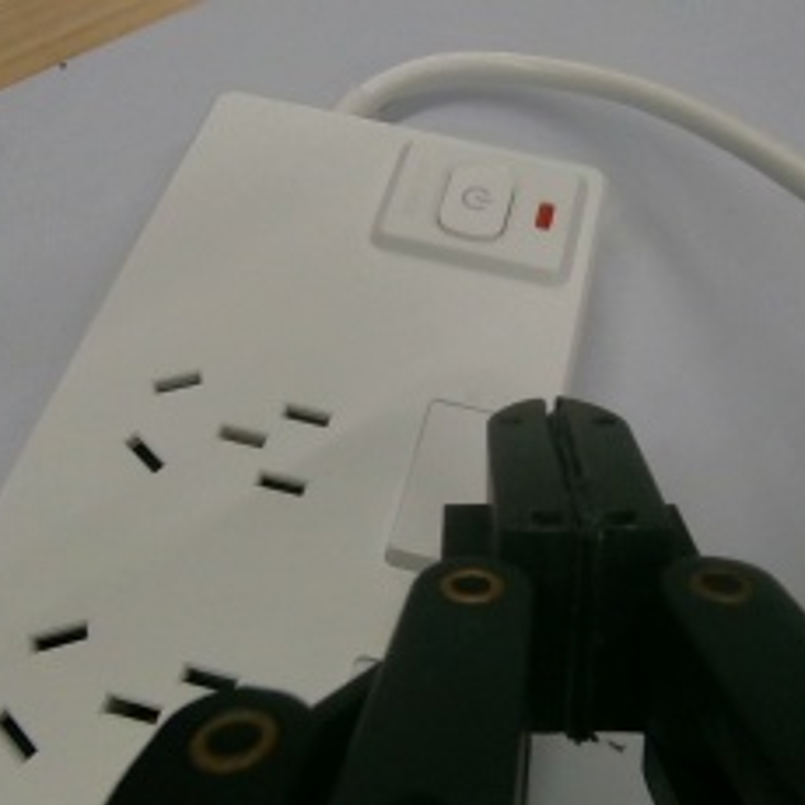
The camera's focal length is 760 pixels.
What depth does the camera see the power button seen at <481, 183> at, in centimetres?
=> Estimated at 14.9 cm.
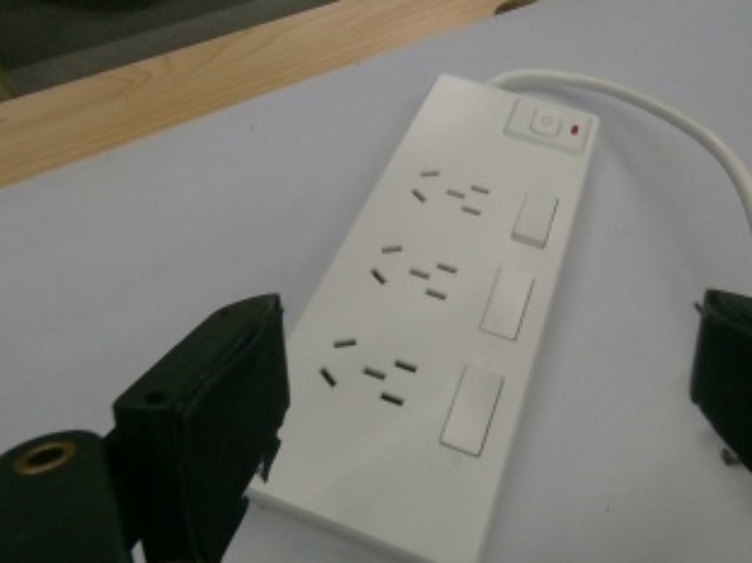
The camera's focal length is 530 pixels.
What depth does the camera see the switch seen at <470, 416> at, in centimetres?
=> Estimated at 17.4 cm.
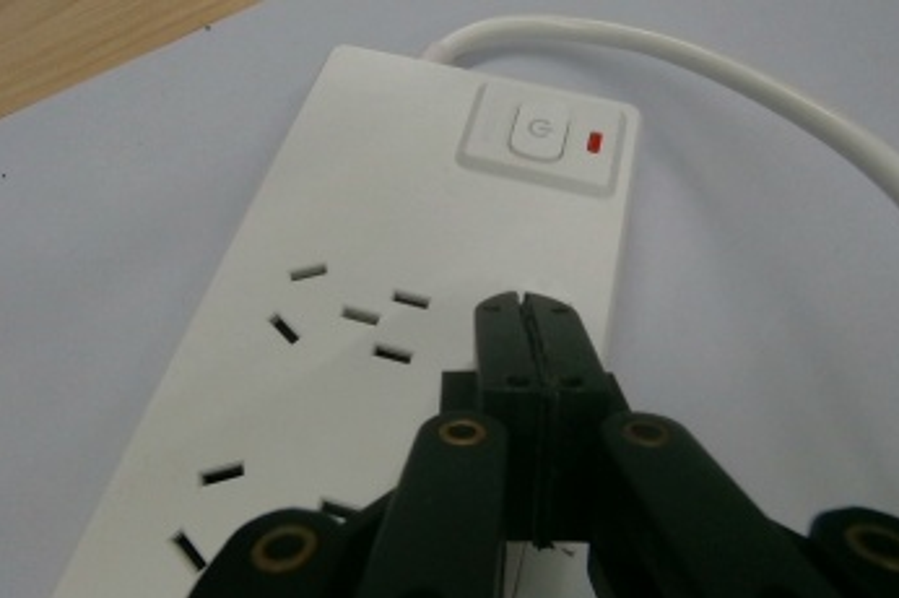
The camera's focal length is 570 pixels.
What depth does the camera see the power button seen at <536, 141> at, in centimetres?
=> Estimated at 13.5 cm.
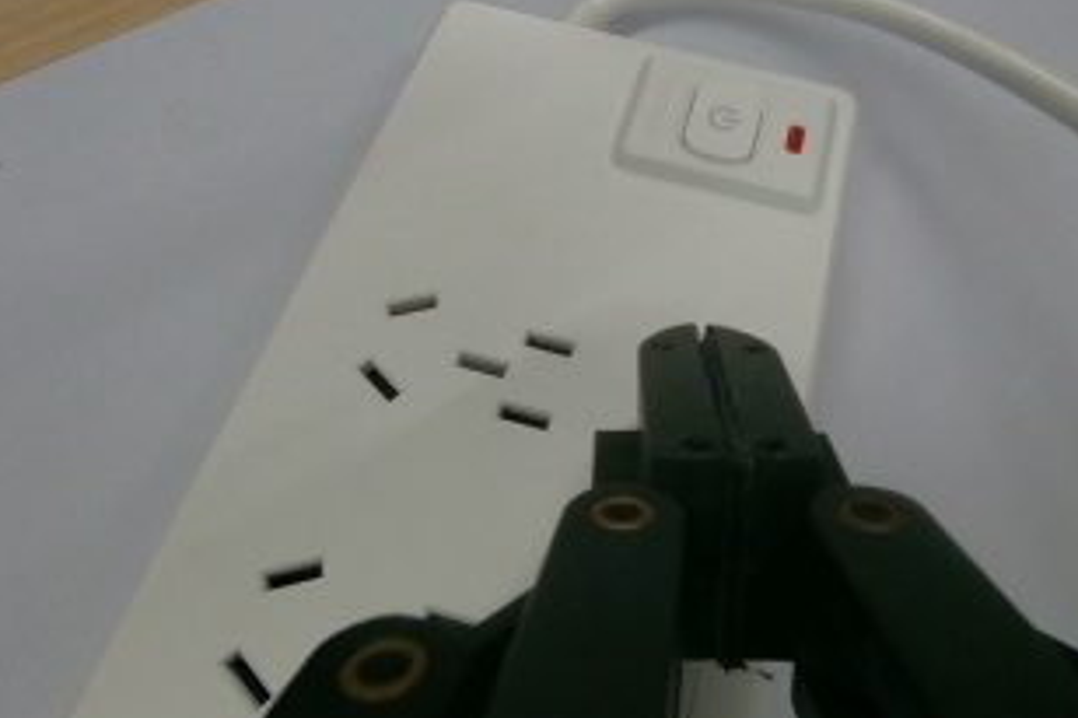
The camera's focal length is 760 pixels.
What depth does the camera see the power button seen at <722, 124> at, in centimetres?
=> Estimated at 13.9 cm.
